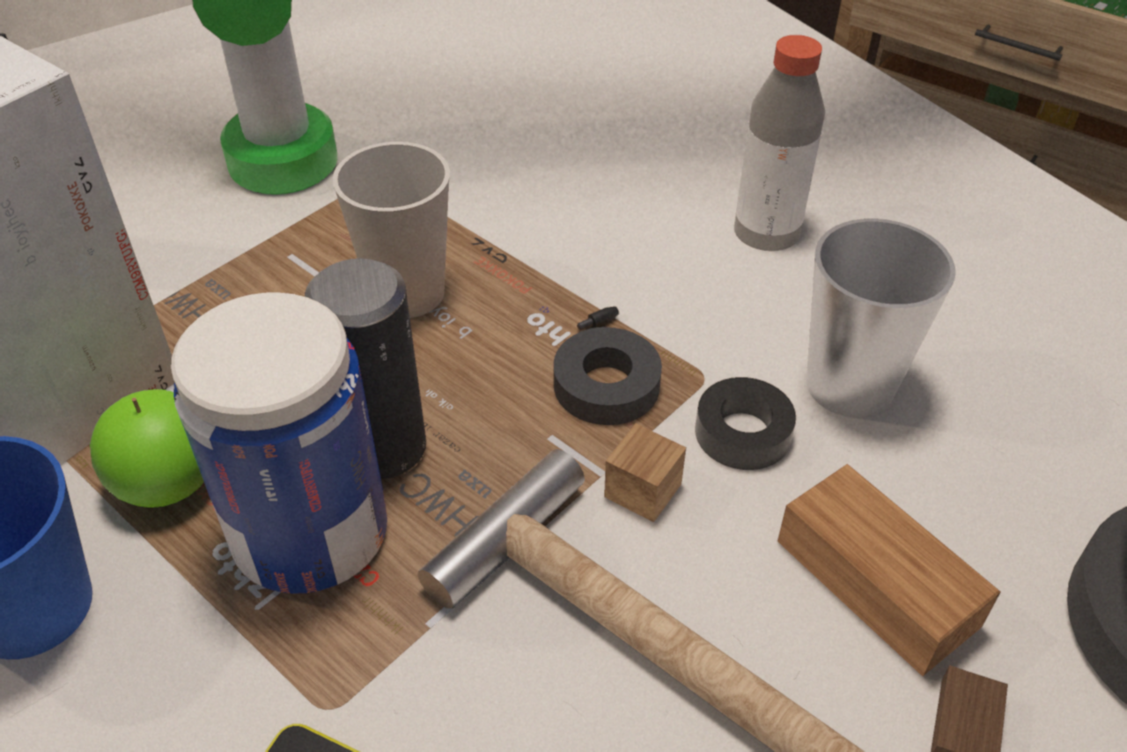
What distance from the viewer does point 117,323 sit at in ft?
2.117

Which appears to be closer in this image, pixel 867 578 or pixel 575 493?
pixel 867 578

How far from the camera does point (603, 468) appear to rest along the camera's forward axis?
65.9 cm

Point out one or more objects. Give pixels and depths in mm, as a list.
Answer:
- block (887, 568): 567 mm
- can (379, 354): 576 mm

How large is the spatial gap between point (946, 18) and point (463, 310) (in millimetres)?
1418

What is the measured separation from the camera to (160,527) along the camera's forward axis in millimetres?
628

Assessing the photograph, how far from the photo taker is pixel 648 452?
62.4 centimetres

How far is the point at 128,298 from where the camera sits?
643mm

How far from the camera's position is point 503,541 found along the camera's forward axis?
1.958ft

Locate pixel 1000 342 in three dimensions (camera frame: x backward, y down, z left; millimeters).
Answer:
(-735, -22, -295)

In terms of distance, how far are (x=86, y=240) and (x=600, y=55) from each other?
537mm

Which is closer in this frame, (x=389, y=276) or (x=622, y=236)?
(x=389, y=276)

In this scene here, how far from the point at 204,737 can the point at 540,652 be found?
17.3cm

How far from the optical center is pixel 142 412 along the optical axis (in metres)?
0.605

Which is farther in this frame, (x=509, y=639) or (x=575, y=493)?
(x=575, y=493)

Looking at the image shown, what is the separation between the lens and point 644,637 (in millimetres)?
556

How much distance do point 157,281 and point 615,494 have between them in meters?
0.375

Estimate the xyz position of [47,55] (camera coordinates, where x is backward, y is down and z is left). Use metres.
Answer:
(-0.991, -0.292, 0.470)
